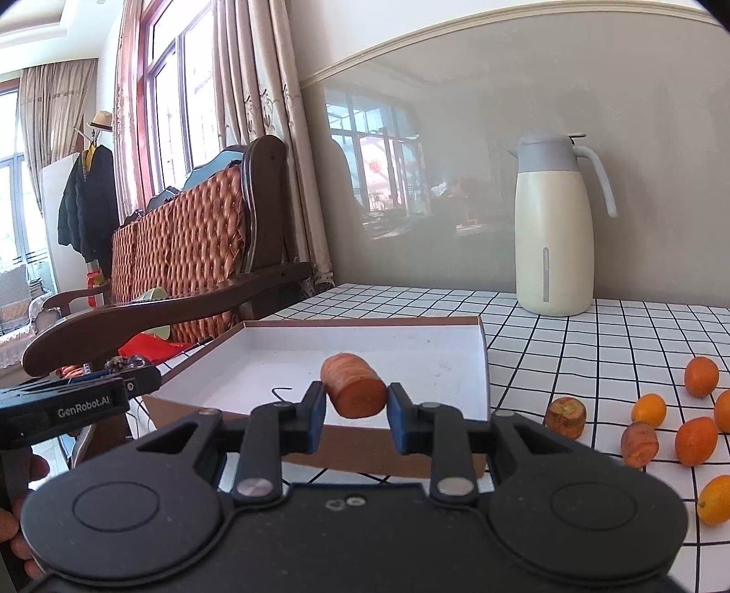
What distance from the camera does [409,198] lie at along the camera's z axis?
696mm

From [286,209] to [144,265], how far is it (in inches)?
32.87

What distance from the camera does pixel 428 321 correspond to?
0.401 metres

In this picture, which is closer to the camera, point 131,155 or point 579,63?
point 579,63

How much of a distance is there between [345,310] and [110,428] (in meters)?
0.504

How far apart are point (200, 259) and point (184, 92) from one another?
3.721ft

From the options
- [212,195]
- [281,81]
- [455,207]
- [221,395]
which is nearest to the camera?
[221,395]

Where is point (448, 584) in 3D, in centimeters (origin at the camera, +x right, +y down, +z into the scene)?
(1.3, 3.8, 3.4)

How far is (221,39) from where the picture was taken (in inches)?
29.45

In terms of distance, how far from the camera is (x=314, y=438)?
97mm

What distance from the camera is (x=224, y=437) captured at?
3.33 inches

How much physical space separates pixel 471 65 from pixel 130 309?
769mm

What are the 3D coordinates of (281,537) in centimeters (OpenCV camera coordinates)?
(-1.2, 3.6, 4.4)

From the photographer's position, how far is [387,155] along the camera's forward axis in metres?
0.693

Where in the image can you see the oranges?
[696, 440]

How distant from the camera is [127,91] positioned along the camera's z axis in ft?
4.730

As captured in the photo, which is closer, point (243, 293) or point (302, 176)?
point (243, 293)

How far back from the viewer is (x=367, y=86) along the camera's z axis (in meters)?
0.659
